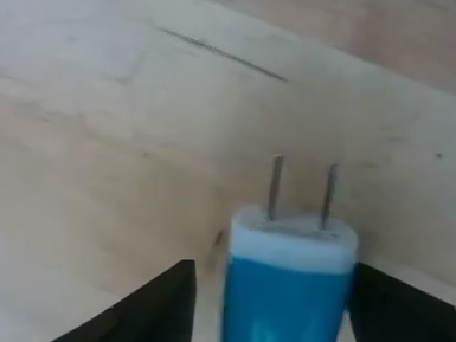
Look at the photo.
Centering the claw on the blue charger at <293, 251> means moving it 0.1 inches right and 0.7 inches up.
The blue charger at <293, 251> sits 3.3 inches from the camera.
